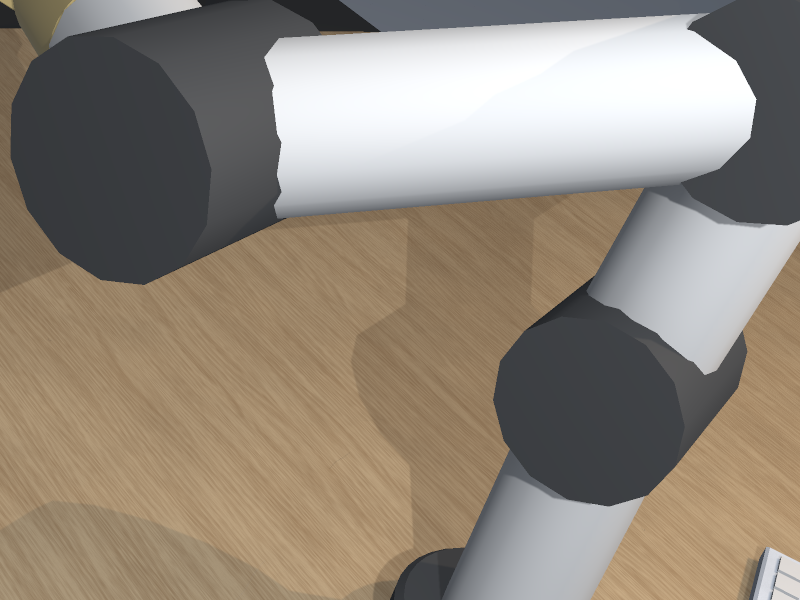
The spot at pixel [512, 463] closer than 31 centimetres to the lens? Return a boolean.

False

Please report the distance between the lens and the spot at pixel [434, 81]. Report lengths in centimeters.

51.3

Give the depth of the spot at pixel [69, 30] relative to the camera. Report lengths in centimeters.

54.6

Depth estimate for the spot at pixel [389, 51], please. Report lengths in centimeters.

51.7

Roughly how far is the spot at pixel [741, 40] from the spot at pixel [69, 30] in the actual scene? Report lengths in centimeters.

25.5

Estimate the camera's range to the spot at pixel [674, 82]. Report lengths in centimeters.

53.2

